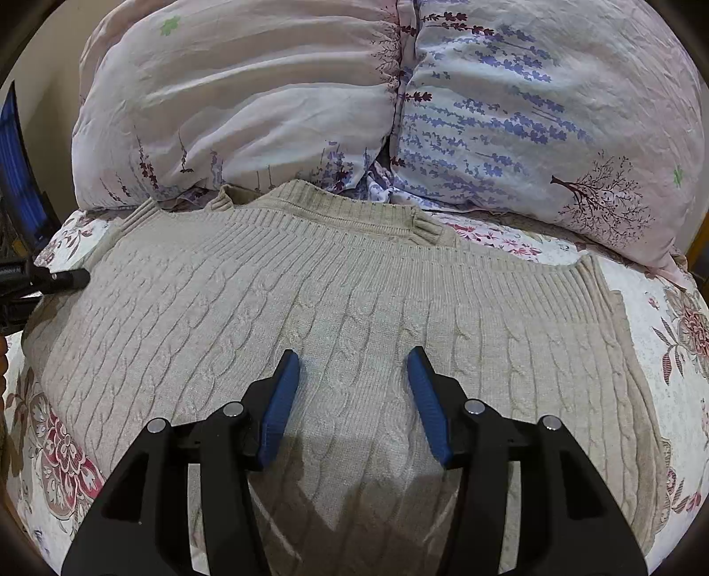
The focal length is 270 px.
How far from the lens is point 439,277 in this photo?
15.7cm

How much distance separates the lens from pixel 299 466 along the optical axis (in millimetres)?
82

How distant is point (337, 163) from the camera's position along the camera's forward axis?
20.7 cm

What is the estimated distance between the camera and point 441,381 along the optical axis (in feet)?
0.293

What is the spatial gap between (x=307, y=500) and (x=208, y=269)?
0.140m

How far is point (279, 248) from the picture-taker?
6.79 inches

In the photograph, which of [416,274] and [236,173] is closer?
[416,274]

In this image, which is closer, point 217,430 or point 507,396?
point 217,430

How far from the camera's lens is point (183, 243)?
0.177 metres

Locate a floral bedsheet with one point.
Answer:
(58, 460)

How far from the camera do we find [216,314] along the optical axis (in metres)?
0.128

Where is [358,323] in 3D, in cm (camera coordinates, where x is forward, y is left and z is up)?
(12.9, -0.2, -1.7)

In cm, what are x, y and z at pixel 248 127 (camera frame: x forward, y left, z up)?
(18.2, 8.7, 13.1)

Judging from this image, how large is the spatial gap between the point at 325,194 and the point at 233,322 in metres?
0.134

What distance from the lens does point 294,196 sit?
205 mm

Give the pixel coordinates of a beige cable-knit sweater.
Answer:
(354, 319)

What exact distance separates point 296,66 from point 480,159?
0.556 feet

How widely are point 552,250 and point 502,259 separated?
0.269 feet
